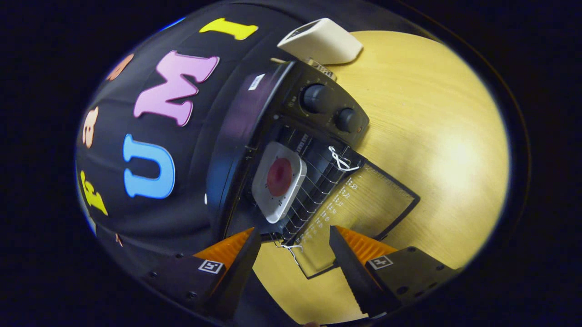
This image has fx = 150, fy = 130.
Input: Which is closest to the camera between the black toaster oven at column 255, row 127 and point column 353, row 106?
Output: The black toaster oven at column 255, row 127.
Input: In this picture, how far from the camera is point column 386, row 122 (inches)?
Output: 8.6 in.
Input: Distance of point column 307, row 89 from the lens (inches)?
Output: 5.3 in.
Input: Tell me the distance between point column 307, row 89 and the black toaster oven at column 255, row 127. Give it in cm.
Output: 7.2 cm.
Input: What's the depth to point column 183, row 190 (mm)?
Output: 594 mm.
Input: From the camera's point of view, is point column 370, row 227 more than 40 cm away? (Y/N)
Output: N.
